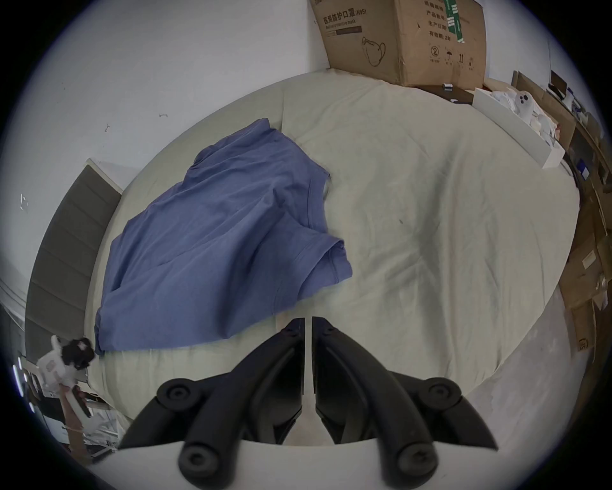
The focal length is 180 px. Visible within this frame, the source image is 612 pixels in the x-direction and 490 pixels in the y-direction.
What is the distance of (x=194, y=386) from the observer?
0.045 m

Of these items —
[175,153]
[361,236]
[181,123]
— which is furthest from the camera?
[181,123]

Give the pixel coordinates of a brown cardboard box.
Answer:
[404, 40]

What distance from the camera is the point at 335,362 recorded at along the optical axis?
6.6cm

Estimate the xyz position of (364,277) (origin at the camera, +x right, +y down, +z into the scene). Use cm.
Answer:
(5.2, 2.9, 15.5)

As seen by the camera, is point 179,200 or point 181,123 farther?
point 181,123

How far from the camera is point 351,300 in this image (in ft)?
0.488

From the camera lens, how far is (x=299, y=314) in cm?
15.6

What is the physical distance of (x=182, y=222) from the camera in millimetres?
274

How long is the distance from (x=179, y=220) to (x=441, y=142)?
47.5 cm

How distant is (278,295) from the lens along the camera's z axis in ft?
0.543

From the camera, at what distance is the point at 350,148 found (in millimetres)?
243

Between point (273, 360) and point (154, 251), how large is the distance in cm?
34.3

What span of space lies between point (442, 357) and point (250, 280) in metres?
0.200

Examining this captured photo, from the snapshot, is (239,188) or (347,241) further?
(239,188)

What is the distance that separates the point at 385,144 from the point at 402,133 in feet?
0.170

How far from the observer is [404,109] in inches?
10.94

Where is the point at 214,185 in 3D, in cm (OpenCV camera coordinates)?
(-16.4, -10.8, 28.7)
